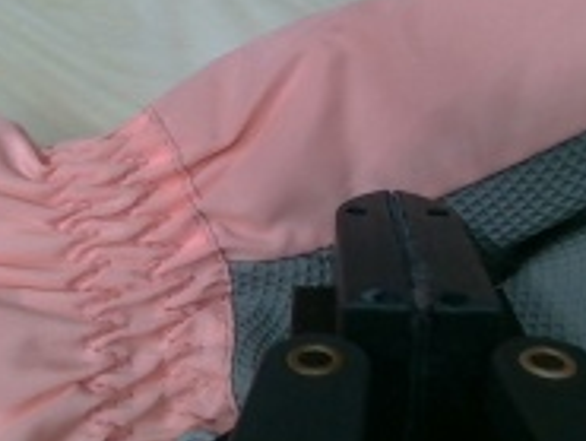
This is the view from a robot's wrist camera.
The z-distance from the camera to the spot at pixel (486, 328) is 8 cm.
The 3D distance between the spot at pixel (137, 17) and the spot at pixel (486, 328) comes to 13 cm.
The 3D distance between the spot at pixel (397, 207) and the spot at pixel (118, 252) comes to 6 cm.
